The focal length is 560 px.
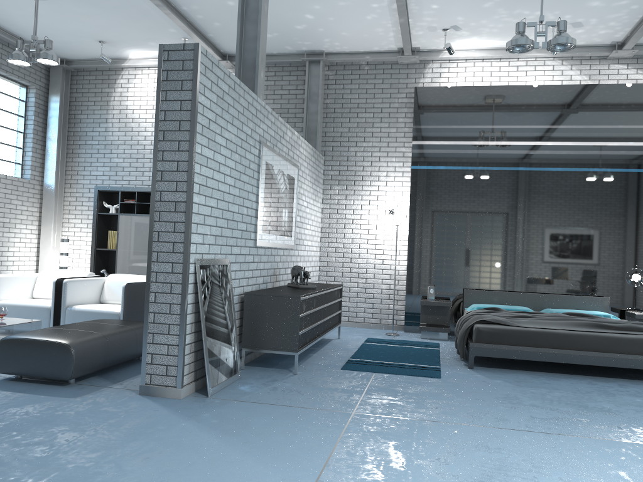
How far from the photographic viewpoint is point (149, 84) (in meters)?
8.95

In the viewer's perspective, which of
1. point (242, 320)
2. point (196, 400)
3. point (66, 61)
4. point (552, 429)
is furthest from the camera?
point (66, 61)

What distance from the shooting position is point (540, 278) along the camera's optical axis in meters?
7.52

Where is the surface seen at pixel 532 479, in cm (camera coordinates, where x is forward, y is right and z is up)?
(272, 103, -116)

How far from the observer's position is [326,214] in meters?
8.30

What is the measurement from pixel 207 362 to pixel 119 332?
1090 mm

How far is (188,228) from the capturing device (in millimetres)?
3893

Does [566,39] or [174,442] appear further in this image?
[566,39]

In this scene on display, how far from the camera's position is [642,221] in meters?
7.29

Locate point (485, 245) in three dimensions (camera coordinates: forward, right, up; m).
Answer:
(7.68, 2.26, -0.06)

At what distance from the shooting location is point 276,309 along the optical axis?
4857 millimetres

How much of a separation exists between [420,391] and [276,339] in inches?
51.0

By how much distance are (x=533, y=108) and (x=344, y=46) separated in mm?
2753

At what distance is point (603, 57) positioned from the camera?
7.59m

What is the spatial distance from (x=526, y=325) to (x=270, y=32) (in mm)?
4945

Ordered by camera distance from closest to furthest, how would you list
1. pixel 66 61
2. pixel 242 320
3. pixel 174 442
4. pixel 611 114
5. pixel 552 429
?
pixel 174 442 < pixel 552 429 < pixel 242 320 < pixel 611 114 < pixel 66 61

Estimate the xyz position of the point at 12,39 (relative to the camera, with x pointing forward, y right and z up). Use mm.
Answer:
(8018, -4444, 2907)

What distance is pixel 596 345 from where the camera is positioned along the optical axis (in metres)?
5.22

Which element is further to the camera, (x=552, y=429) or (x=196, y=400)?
(x=196, y=400)

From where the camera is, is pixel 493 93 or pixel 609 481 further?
pixel 493 93

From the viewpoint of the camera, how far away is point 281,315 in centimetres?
485

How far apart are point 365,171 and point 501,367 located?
3.67m

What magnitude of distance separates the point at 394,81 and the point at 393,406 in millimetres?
5520
